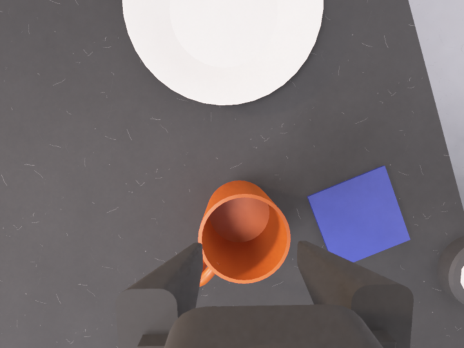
Input: Estimate the straight-line distance from the gripper tips to the mug. Tell me briefly.
Output: 14.8 cm in a straight line.
Input: Estimate the straight-line distance from the gripper tips to the tile. Tell me briefly.
Output: 20.9 cm in a straight line.
Input: Estimate the straight-line distance from the gripper tips to the plate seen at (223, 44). Tell me briefly.
Output: 23.8 cm in a straight line.
